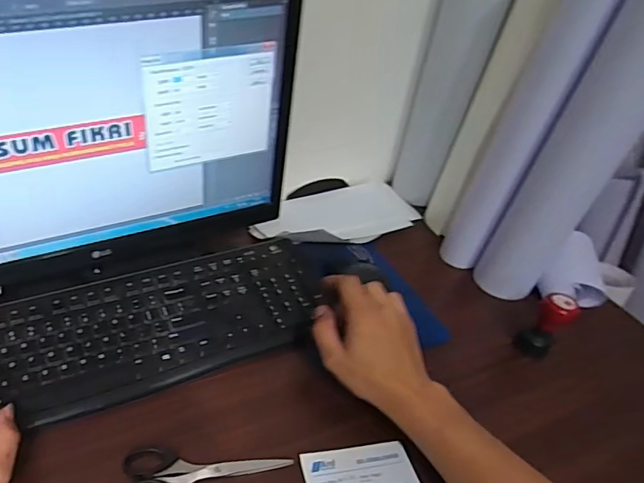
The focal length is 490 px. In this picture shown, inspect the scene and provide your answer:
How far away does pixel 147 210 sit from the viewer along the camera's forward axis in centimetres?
50.8

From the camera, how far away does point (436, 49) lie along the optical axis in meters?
0.710

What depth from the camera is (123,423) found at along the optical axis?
429 mm

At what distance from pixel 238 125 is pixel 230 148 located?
0.025 m

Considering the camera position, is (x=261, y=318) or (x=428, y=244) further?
(x=428, y=244)

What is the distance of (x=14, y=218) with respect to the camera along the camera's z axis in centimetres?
43.9

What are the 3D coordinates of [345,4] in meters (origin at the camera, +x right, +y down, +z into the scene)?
(0.019, -0.305, 0.715)

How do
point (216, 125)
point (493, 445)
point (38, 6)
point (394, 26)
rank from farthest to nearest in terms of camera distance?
1. point (394, 26)
2. point (216, 125)
3. point (493, 445)
4. point (38, 6)

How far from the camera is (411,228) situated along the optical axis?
783 millimetres

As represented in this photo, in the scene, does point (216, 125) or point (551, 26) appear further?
point (551, 26)

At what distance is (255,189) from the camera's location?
0.573 metres

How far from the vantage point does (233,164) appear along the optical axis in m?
0.537

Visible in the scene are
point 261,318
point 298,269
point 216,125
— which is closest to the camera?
point 216,125

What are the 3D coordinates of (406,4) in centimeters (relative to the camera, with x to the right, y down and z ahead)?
(9.3, -28.7, 69.4)

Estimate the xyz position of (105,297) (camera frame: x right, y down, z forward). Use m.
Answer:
(-0.246, 0.062, 0.517)

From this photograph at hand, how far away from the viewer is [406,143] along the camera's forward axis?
80.6 cm

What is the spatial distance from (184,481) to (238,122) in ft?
1.155

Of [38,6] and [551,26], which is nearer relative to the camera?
[38,6]

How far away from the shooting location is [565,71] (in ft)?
1.858

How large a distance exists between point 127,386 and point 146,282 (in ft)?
0.443

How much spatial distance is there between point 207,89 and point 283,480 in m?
0.370

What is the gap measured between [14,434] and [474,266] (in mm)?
591

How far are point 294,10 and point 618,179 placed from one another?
2.033ft
